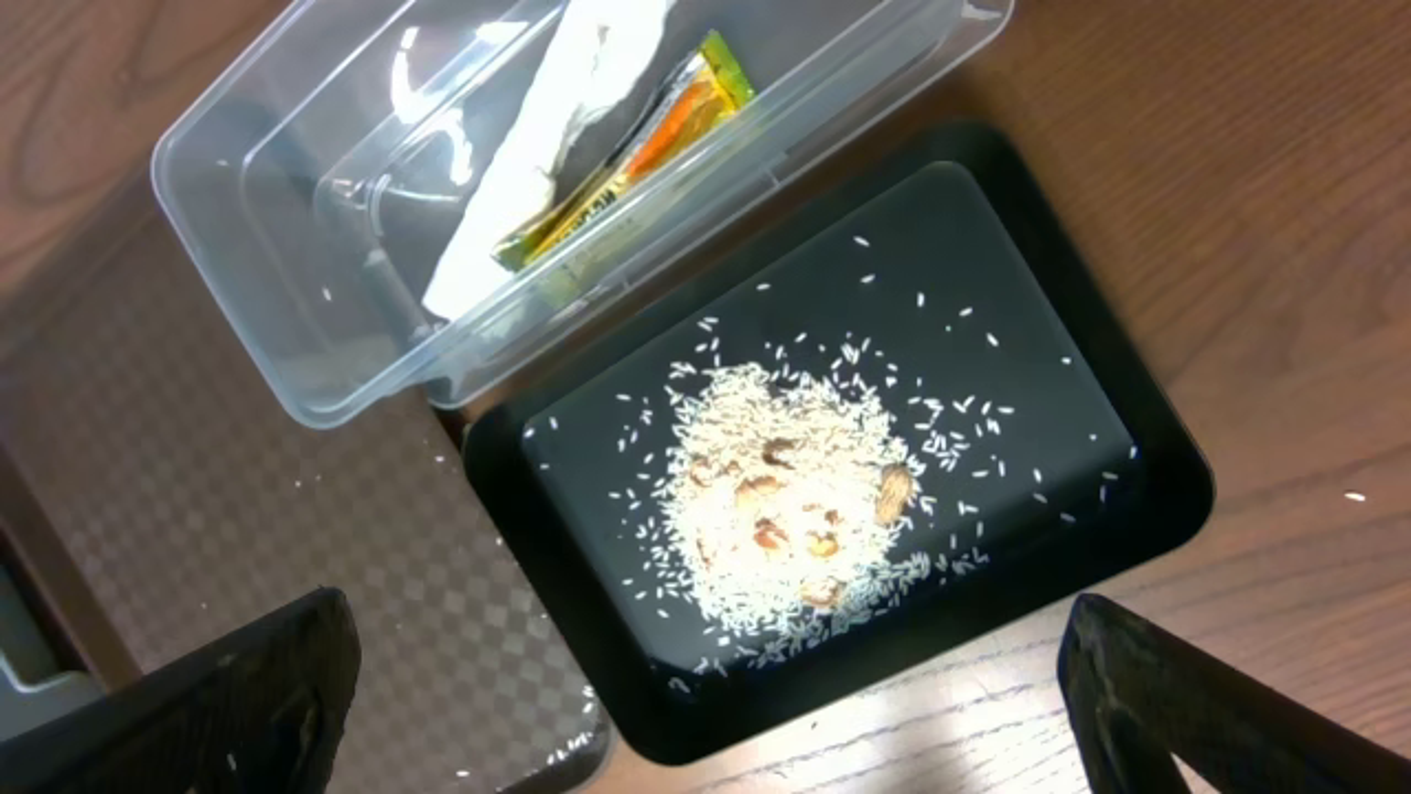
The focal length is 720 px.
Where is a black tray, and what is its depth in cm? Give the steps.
Location: (938, 223)
Opposite edges: (564, 633), (1104, 306)
Size in the image = sqrt((1104 - 564)**2 + (633 - 306)**2) = 631 px
True size ~ 28.2 cm
Distance from the camera = focal length * true size / size in the image = 720 * 28.2 / 631 = 32.2 cm
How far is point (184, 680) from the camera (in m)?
0.068
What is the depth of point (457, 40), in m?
0.322
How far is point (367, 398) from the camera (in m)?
0.269
